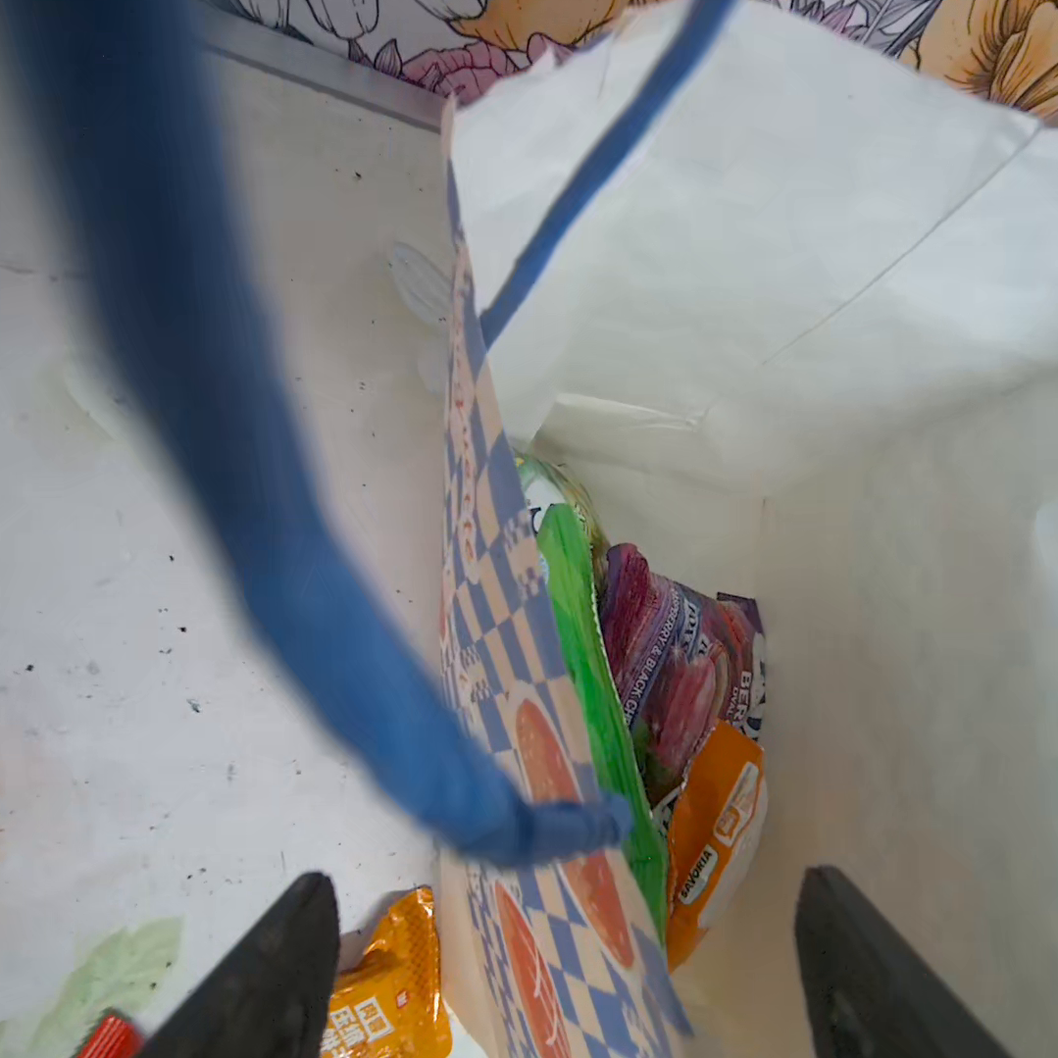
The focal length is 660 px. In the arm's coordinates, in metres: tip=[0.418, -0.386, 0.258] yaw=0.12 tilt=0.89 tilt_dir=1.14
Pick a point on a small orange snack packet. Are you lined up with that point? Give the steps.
Small orange snack packet: at (391, 1026)
Where the gripper would land if lowered vertically: (267, 789)
Gap right in the image ≈ 0.055 m
Gap up in the image ≈ -0.091 m
Image right, in the arm's axes = (cos(yaw), sin(yaw)) = (cos(0.12), sin(0.12)) = (0.993, 0.120)
Image up, in the arm's axes = (-sin(yaw), cos(yaw)) = (-0.120, 0.993)
Move = gap right × image right + gap up × image up = 0.055 × (0.993, 0.120) + (-0.091) × (-0.120, 0.993) = (0.066, -0.084) m
New position = tip + move = (0.418, -0.386) + (0.066, -0.084) = (0.484, -0.470) m
Distance to move = √(0.066² + (-0.084)²) = 0.107 m
Lined up (within 0.02 m)? 0.107 ≥ 0.02, so no
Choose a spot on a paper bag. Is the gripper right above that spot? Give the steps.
Paper bag: at (914, 359)
Where the gripper would land if lowered vertically: (267, 789)
Gap right in the image ≈ 0.137 m
Gap up in the image ≈ 0.127 m
Image right, in the arm's axes = (cos(yaw), sin(yaw)) = (cos(0.12), sin(0.12)) = (0.993, 0.120)
Image up, in the arm's axes = (-sin(yaw), cos(yaw)) = (-0.120, 0.993)
Move = gap right × image right + gap up × image up = 0.137 × (0.993, 0.120) + 0.127 × (-0.120, 0.993) = (0.121, 0.143) m
New position = tip + move = (0.418, -0.386) + (0.121, 0.143) = (0.539, -0.243) m
Distance to move = √(0.121² + 0.143²) = 0.187 m
Lined up (within 0.02 m)? 0.187 ≥ 0.02, so no
